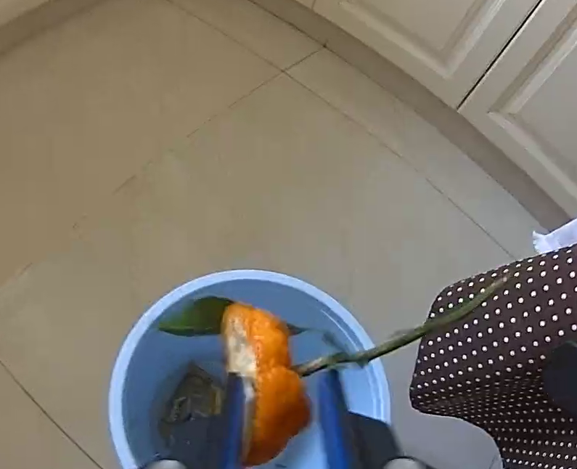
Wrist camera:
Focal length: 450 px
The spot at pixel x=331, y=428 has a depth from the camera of 0.091 m.
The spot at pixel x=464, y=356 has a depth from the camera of 0.347 m.
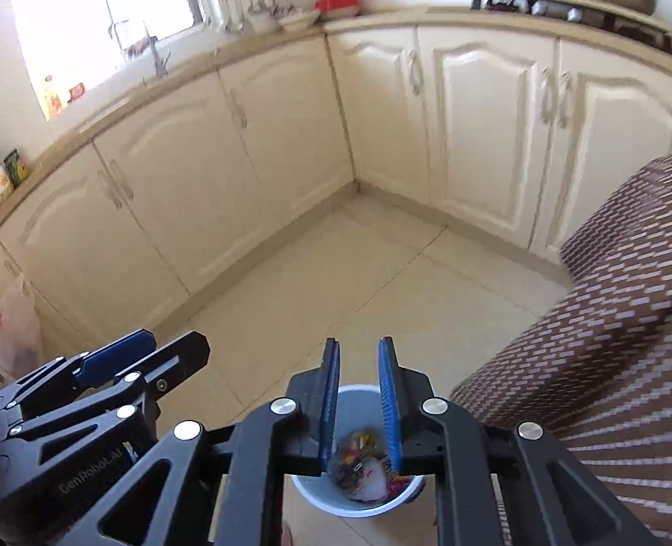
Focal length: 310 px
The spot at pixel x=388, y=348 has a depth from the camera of 0.111 m.
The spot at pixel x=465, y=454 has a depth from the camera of 0.057 m.
